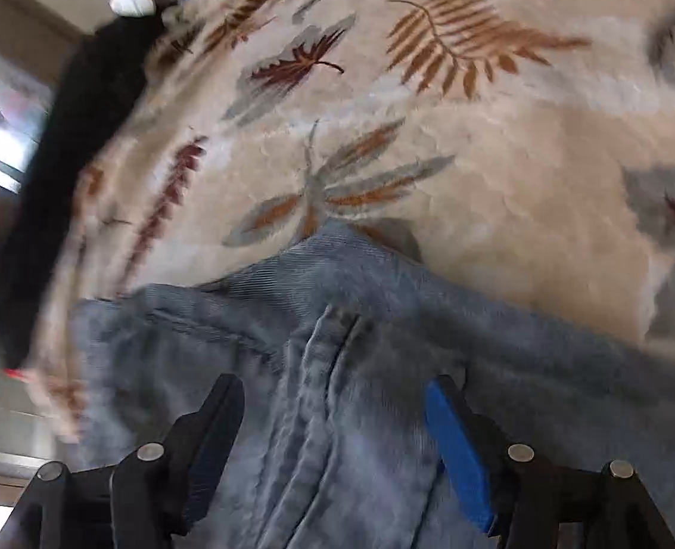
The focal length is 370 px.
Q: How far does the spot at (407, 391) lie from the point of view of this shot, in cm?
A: 13.8
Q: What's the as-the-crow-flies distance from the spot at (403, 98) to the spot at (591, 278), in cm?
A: 16.8
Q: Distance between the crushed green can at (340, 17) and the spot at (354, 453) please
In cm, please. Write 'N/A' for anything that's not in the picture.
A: N/A
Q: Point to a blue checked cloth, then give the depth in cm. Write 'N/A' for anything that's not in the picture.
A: N/A
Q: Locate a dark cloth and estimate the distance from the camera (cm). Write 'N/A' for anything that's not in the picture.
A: (68, 173), 48.6 cm
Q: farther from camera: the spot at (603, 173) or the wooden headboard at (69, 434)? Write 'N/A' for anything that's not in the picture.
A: N/A
